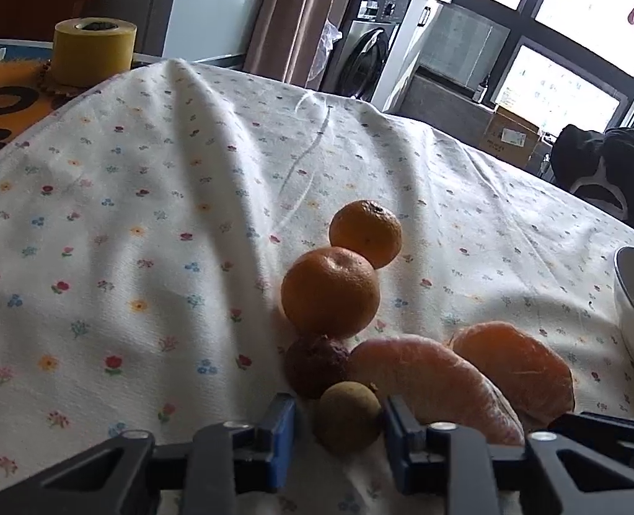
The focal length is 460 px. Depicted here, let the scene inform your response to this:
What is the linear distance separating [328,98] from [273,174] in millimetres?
215

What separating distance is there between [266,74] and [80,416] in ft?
3.782

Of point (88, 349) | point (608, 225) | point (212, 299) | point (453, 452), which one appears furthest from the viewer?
point (608, 225)

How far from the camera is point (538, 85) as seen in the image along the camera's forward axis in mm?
2453

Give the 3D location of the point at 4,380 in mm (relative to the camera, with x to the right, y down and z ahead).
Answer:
(-115, 42, 136)

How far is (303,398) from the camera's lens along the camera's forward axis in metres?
0.170

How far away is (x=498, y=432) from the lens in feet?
0.559

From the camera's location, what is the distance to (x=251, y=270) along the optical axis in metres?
0.220

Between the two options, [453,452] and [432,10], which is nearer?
[453,452]

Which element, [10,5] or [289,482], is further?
[10,5]

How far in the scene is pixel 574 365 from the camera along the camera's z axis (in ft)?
0.803

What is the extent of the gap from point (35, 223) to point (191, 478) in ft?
0.604

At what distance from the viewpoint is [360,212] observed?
0.792 feet

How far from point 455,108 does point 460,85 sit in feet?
0.652

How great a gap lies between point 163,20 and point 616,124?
2.583 m

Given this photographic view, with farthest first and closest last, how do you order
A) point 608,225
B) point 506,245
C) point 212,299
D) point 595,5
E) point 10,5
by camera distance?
1. point 595,5
2. point 10,5
3. point 608,225
4. point 506,245
5. point 212,299

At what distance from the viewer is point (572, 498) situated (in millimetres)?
59

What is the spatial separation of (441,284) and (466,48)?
109.50 inches

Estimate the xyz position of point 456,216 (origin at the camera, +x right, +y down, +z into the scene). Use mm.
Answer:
(108, -33, 347)

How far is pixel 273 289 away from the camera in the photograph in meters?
0.214

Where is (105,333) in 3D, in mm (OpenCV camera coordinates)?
(-84, 28, 167)

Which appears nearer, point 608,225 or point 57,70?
point 57,70

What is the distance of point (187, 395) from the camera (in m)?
0.158
